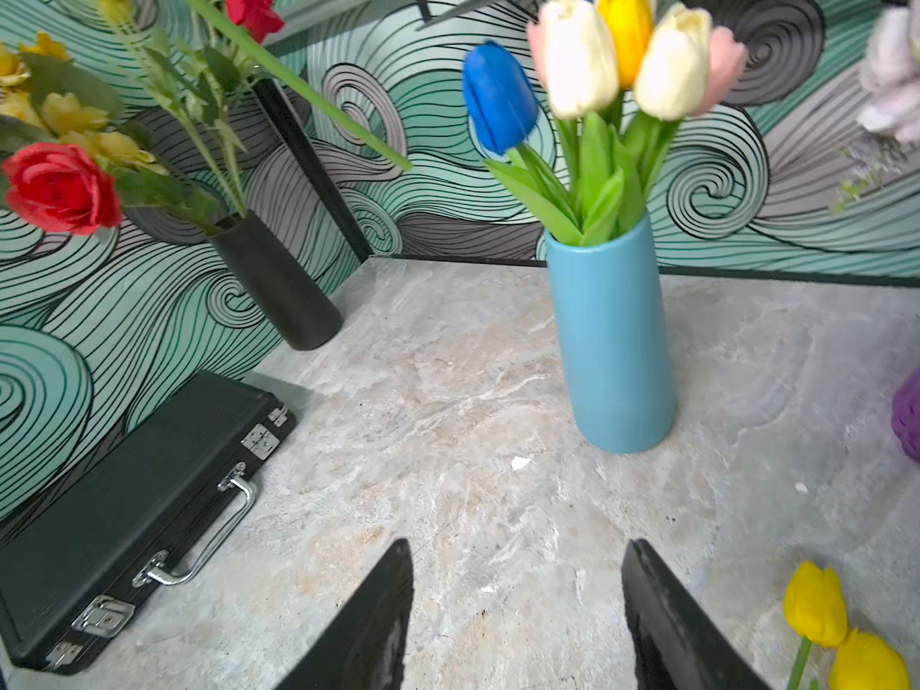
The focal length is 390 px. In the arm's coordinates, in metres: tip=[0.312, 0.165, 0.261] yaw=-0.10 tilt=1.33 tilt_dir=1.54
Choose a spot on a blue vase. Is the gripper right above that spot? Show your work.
Blue vase: pixel (610, 335)
Where the gripper would land: below the picture
Offset right in the picture ≈ 0.046 m
Offset up in the picture ≈ 0.191 m
Picture right, in the arm's axes = (cos(yaw), sin(yaw)) = (cos(-0.10), sin(-0.10)) = (0.995, -0.100)
Picture up, in the arm's axes = (-sin(yaw), cos(yaw)) = (0.100, 0.995)
Move = offset right × picture right + offset up × picture up = 0.046 × (0.995, -0.100) + 0.191 × (0.100, 0.995) = (0.065, 0.185) m
New position = tip + move = (0.312, 0.165) + (0.065, 0.185) = (0.377, 0.350) m
Length of the move = √(0.065² + 0.185²) = 0.196 m
Lined up (within 0.02 m)? 0.196 ≥ 0.02, so no
